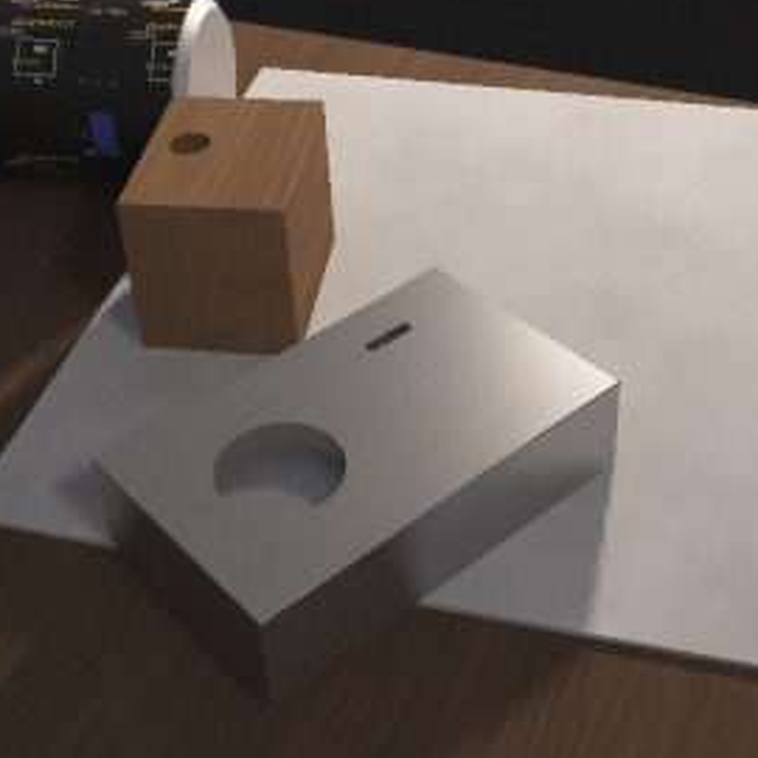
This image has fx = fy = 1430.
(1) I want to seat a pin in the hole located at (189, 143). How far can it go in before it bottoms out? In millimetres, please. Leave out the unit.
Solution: 6
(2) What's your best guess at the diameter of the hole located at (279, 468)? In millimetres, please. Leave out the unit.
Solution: 38
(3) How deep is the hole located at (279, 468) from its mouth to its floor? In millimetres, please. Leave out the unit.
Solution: 8
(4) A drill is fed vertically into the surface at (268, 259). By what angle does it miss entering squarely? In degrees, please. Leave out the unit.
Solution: 90
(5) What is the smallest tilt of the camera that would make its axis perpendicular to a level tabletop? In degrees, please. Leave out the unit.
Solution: 49
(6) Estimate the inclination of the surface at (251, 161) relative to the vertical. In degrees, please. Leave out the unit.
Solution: 90
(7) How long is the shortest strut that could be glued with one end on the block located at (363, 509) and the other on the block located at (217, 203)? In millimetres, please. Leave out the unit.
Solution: 27
